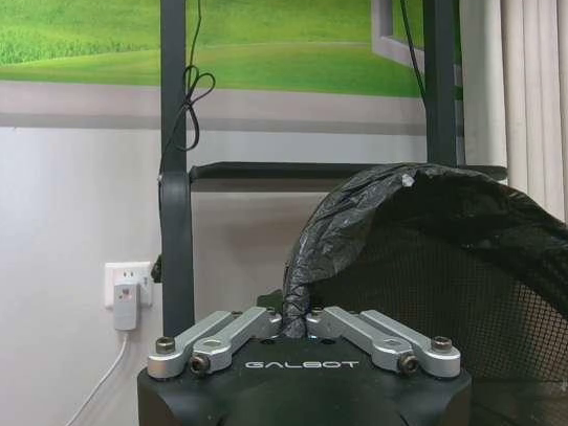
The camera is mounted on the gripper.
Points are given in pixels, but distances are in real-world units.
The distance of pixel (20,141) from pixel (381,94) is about 73 cm.
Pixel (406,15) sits 88 cm from the camera.
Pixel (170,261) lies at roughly 53 cm from the camera.
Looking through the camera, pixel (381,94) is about 91 cm away.
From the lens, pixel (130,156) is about 78 cm away.
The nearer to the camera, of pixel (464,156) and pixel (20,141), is pixel (20,141).
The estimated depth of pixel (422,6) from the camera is 84 cm.
